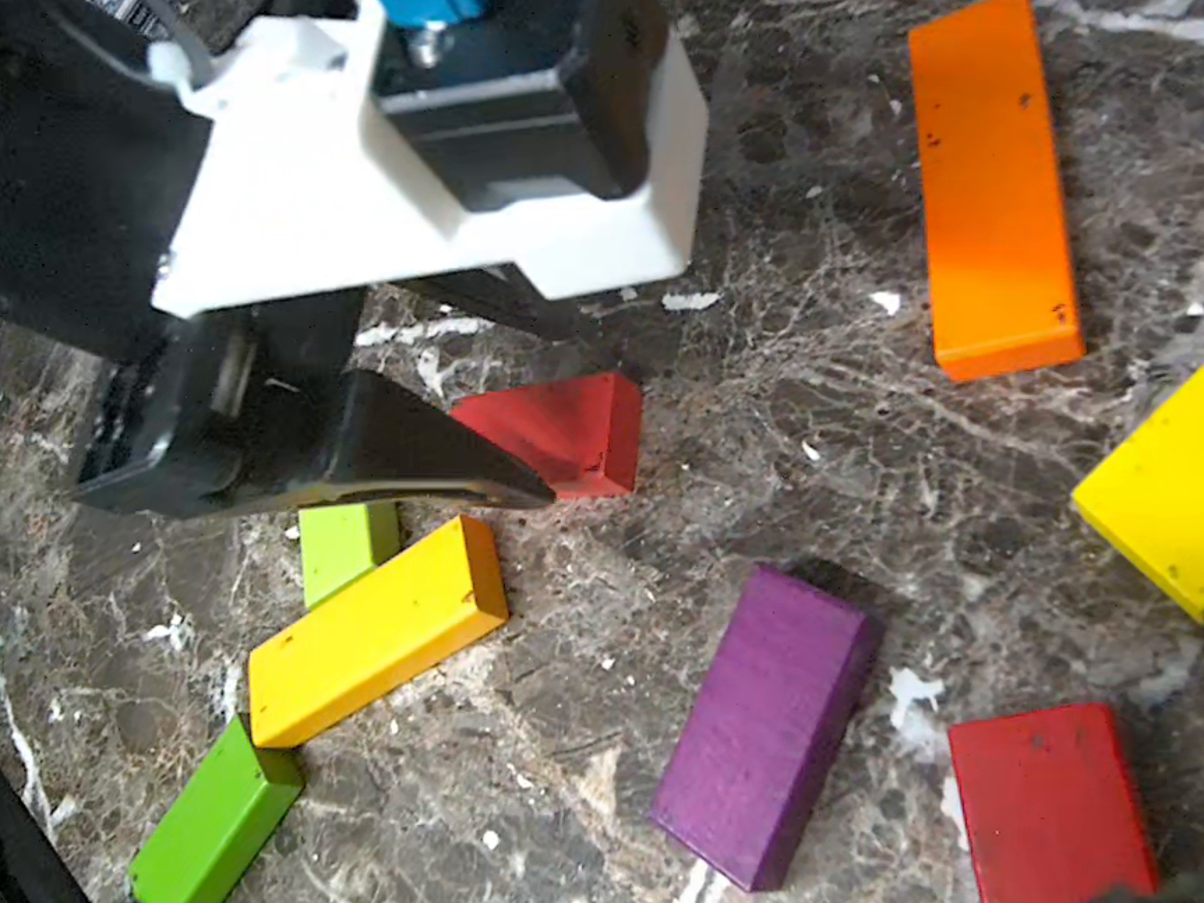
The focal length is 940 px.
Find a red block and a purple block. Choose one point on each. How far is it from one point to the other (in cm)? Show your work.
Red block: pixel (1044, 785), depth ≈ 16.9 cm
Purple block: pixel (793, 662), depth ≈ 20.2 cm
Gap across the image ≈ 4.0 cm
Depth gap = 20.2 − 16.9 = 3.3 cm
Straight-line distance = √(gap across the image² + depth gap²) = √(4.0² + 3.3²) = 5.2 cm
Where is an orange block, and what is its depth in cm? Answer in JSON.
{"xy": [988, 151], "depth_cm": 21.7}
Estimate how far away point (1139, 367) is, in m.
0.20
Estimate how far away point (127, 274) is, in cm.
16.9
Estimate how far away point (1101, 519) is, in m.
0.18
